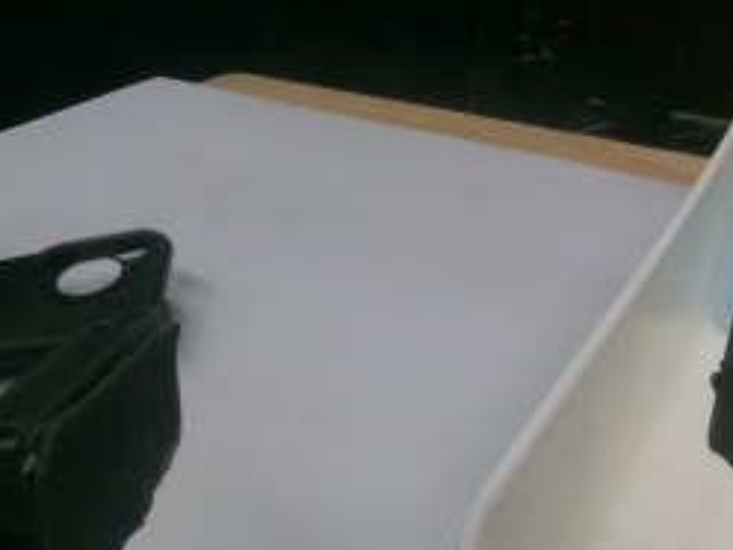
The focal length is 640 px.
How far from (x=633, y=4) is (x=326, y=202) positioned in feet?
5.471

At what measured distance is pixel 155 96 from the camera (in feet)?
2.058

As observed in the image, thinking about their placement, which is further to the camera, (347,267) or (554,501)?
(347,267)

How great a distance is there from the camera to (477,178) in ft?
1.403

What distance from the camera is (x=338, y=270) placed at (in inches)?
13.60

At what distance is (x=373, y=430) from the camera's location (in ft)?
0.810

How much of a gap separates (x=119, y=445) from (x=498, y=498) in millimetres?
61

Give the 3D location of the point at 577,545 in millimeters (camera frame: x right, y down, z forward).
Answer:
(61, 78, 179)

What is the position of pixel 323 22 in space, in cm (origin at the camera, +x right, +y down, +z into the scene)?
(-10.1, -60.0, 155.6)

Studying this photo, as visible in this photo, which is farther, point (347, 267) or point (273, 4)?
point (273, 4)

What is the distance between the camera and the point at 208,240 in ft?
1.256

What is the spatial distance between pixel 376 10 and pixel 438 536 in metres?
1.488

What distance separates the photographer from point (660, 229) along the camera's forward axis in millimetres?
355

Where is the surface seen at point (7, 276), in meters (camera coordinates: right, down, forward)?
(-0.173, 0.001, 0.312)

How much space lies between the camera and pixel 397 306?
0.314 meters

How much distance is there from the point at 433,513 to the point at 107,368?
6.37 inches

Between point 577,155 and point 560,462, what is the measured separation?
40.1cm

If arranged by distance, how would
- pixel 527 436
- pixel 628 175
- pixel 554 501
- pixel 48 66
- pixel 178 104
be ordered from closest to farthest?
pixel 527 436, pixel 554 501, pixel 628 175, pixel 178 104, pixel 48 66

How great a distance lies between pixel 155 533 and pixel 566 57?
203.1 centimetres

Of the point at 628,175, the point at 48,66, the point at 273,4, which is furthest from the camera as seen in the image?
the point at 273,4

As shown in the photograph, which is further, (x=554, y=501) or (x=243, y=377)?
(x=243, y=377)

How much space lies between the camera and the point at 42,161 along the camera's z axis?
506 mm

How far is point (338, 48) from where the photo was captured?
158.4 cm
